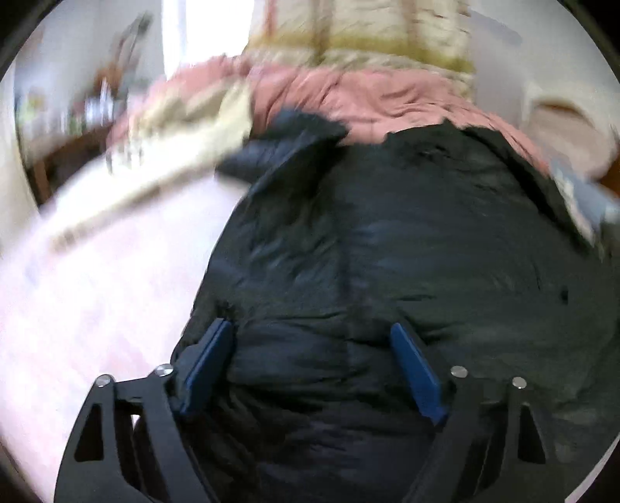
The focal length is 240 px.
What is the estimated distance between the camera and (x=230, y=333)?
0.111m

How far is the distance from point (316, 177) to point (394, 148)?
0.718 feet

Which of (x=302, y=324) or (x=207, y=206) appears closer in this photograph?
(x=302, y=324)

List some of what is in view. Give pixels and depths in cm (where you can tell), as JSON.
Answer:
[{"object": "pink quilt", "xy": [368, 96], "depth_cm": 53.5}, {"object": "cream patterned cover", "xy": [360, 35]}, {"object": "pale pink bed sheet", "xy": [97, 302]}, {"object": "dark quilted puffer jacket", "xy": [387, 240], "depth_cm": 18.6}]

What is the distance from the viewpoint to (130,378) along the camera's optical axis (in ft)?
0.358

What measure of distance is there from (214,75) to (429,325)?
2.212ft

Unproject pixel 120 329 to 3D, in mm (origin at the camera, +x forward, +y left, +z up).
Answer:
(137, 147, -56)

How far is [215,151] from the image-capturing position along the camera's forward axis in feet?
1.251

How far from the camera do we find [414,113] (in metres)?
0.482

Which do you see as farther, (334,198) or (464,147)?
(464,147)

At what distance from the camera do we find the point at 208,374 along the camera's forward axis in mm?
80

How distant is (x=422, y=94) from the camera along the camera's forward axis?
20.91 inches

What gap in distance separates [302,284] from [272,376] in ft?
0.220

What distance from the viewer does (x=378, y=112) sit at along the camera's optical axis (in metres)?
0.526

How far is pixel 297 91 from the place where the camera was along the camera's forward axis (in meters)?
0.526

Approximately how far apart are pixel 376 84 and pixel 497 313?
26.69 inches

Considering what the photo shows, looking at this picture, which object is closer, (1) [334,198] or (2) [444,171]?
(1) [334,198]

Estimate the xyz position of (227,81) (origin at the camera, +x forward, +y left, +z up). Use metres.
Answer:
(0.459, 0.209, 0.454)
